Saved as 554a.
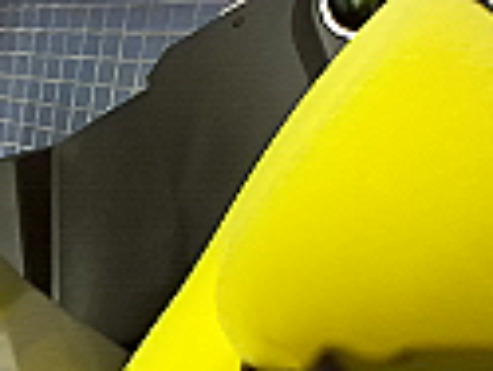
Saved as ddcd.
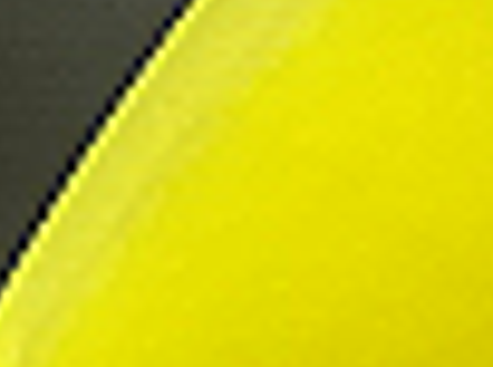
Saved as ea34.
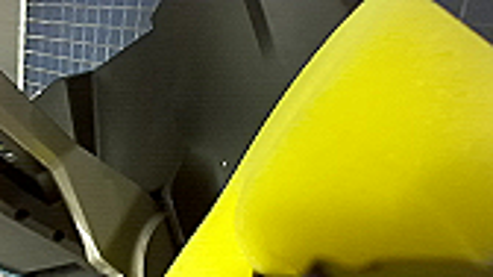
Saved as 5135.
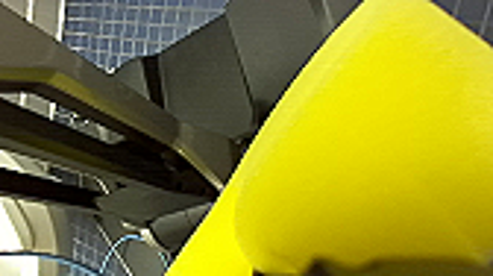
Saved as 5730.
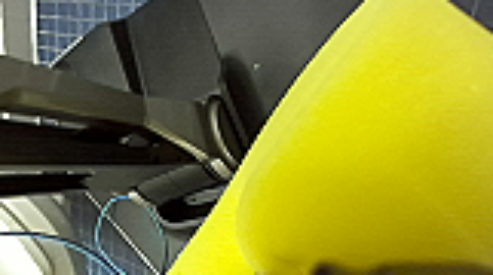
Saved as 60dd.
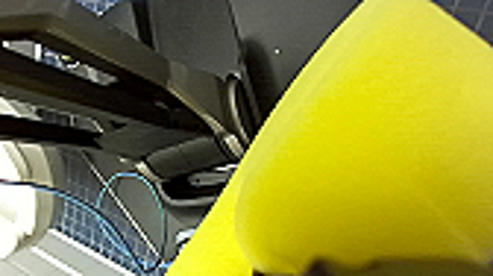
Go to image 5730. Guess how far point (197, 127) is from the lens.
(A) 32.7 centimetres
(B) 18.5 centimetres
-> A
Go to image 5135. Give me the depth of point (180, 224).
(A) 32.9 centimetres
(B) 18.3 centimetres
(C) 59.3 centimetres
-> A
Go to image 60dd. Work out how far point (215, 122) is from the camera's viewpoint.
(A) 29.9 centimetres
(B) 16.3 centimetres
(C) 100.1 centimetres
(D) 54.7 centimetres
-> A
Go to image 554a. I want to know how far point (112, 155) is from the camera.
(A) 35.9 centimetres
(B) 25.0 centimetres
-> A
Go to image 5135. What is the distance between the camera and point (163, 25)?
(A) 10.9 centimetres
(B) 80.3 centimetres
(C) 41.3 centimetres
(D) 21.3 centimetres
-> B
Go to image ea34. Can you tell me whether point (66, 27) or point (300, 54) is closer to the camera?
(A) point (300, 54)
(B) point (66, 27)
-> A
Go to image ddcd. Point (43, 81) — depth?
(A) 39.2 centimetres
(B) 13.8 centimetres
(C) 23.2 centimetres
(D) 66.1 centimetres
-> C
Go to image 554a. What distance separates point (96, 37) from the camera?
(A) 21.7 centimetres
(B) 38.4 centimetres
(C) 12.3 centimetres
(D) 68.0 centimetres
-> D
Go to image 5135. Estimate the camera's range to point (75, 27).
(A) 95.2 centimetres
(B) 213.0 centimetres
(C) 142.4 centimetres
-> A
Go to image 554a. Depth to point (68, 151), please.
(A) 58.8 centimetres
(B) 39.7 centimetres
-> B
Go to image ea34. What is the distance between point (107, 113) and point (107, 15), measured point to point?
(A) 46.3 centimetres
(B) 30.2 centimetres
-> A
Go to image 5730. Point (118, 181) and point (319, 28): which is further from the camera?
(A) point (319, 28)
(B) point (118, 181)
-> A
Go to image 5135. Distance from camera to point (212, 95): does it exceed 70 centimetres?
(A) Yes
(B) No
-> B
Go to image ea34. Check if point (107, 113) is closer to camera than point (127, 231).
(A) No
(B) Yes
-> A
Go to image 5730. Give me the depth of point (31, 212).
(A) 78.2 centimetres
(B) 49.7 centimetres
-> B
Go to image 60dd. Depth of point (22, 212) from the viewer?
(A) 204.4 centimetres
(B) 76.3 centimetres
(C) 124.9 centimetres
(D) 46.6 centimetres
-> D
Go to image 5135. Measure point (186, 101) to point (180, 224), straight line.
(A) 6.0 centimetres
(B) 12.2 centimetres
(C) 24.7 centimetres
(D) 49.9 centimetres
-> C
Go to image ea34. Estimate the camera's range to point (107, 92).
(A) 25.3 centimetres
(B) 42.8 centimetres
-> B
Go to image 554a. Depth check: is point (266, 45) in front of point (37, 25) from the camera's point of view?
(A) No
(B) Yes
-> B
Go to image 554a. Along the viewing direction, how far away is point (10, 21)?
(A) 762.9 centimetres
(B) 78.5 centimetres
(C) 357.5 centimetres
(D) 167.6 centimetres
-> B
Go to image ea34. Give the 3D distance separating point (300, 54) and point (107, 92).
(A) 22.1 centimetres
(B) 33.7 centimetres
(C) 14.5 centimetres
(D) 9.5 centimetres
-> B
